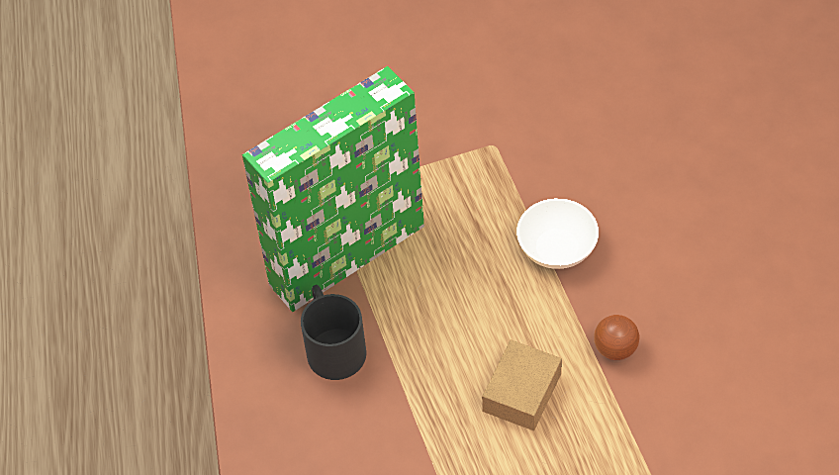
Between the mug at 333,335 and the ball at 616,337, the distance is 1.2 feet.
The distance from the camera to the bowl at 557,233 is 7.8 feet.
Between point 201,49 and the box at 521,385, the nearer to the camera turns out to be the box at 521,385.
